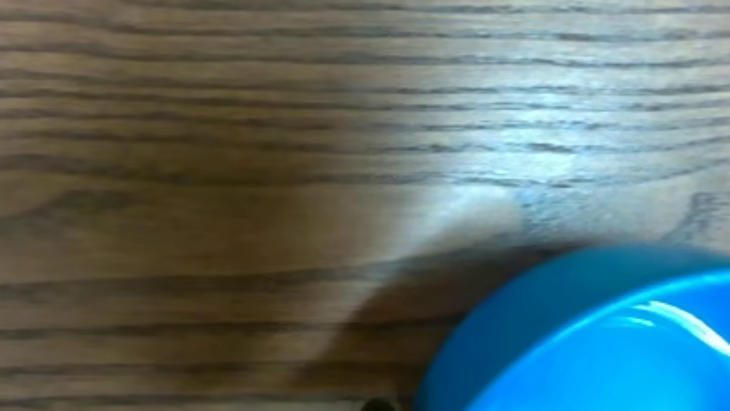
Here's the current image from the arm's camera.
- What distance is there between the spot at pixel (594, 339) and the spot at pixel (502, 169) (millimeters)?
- ~37 millimeters
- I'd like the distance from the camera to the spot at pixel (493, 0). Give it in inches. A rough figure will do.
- ~4 inches
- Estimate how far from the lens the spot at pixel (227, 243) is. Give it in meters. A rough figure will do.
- ~0.11 meters
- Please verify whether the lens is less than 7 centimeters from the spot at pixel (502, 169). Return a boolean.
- False
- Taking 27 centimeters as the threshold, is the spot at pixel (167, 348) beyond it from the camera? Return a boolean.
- False
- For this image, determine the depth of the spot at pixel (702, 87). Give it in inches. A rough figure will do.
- ~4 inches
